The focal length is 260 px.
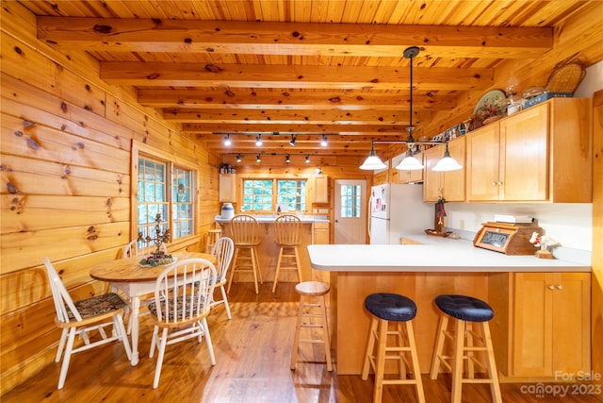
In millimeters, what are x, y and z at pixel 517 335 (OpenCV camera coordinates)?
(1414, 875, 1689)

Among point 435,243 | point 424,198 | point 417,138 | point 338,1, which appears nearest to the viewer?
point 338,1

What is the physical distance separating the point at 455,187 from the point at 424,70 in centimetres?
119

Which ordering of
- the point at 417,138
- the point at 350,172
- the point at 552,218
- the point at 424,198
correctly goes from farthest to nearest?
1. the point at 350,172
2. the point at 417,138
3. the point at 424,198
4. the point at 552,218

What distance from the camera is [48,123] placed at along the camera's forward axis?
6.10ft

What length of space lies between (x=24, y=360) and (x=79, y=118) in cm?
180

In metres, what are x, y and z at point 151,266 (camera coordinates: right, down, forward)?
(-1.22, 0.53, 2.10)

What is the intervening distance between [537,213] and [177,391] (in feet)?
9.80

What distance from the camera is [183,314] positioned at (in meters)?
1.88

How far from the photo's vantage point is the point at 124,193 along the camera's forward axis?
2662 millimetres

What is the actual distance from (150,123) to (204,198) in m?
2.05

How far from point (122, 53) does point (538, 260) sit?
145 inches

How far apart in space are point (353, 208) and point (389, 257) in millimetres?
4411

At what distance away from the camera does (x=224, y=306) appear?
9.86ft

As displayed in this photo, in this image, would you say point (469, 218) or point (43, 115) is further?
point (469, 218)

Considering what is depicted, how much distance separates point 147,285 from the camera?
1.96 m

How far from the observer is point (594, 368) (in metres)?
1.66

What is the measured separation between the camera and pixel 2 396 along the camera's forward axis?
1.64 metres

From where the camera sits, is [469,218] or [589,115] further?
[469,218]

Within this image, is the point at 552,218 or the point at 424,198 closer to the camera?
the point at 552,218

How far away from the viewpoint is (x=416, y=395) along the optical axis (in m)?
1.68

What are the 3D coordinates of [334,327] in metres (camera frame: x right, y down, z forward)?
(0.27, 1.01, 2.08)

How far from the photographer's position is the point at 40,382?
1769 millimetres
